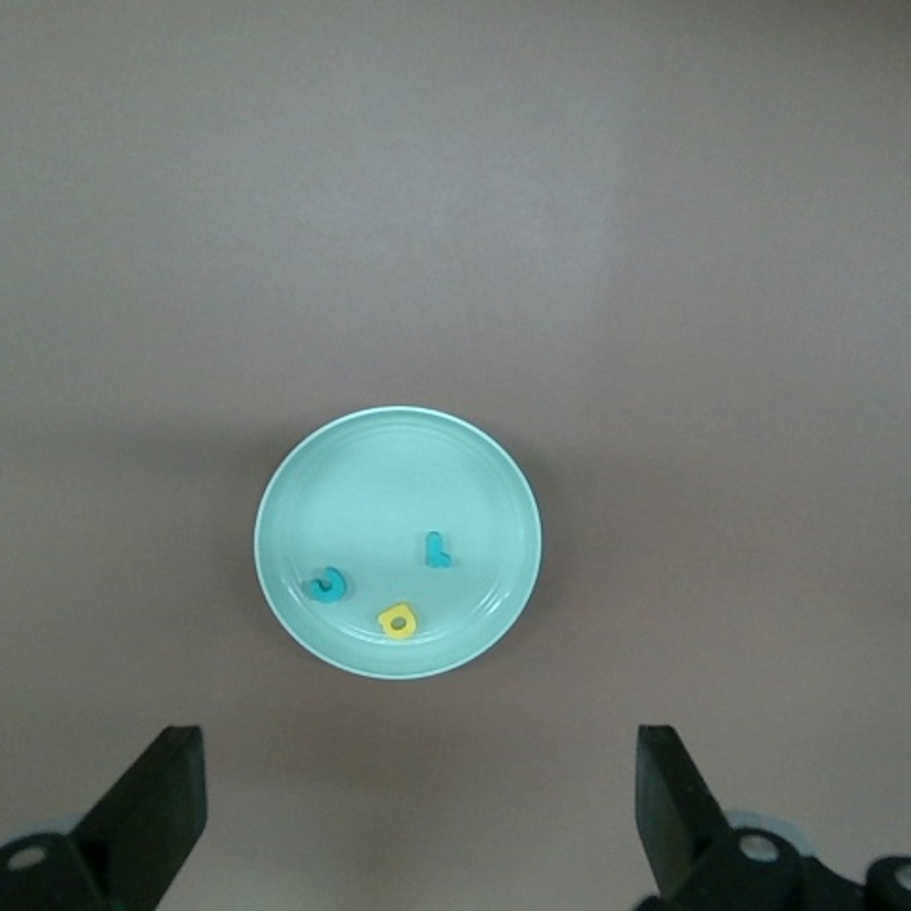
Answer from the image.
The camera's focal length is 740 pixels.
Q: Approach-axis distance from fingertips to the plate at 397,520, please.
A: That'd be 36.6 cm.
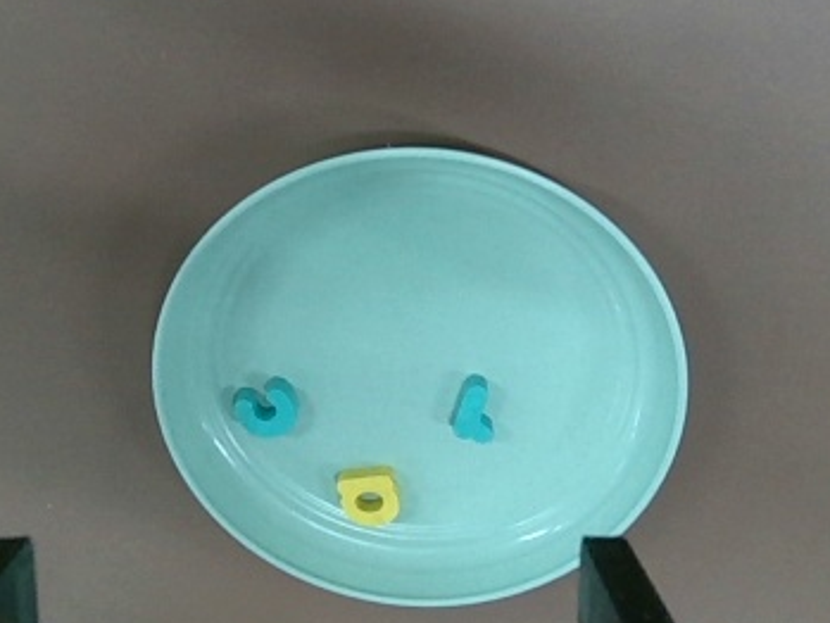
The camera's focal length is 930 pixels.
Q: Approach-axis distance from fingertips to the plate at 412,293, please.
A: That'd be 18.9 cm.
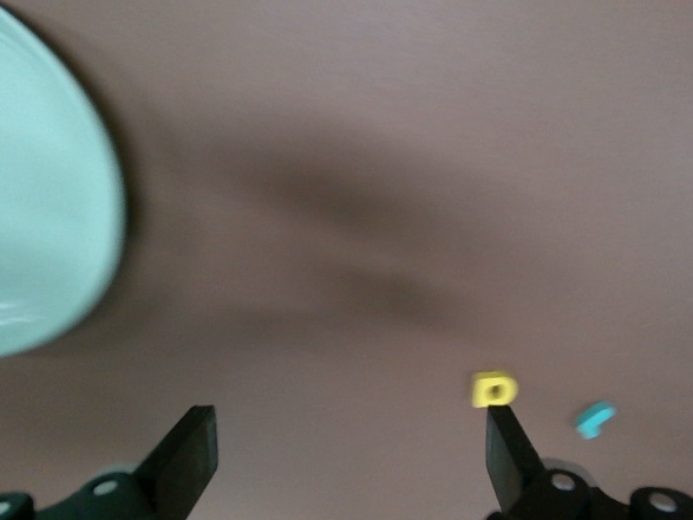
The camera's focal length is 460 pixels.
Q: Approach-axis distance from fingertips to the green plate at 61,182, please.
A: That'd be 8.4 cm.
